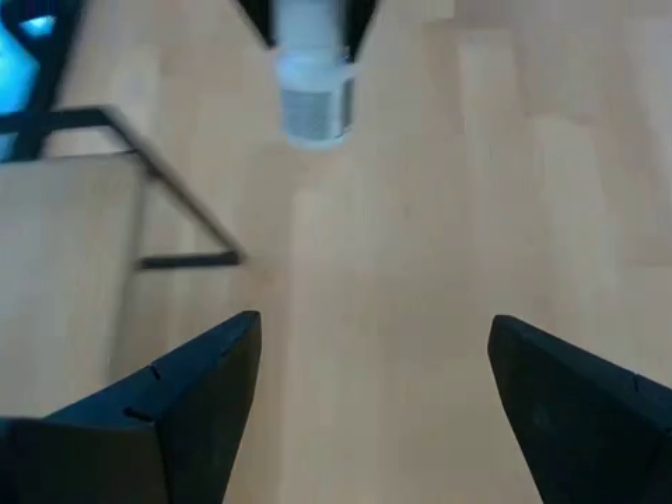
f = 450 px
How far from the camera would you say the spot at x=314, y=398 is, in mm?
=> about 313 millimetres
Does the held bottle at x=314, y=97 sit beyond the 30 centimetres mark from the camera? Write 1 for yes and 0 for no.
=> 0
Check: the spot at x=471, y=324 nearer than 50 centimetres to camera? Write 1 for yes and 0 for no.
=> 1
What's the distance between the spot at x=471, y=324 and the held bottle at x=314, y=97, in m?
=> about 0.198 metres
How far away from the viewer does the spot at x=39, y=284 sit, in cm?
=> about 20.4 centimetres
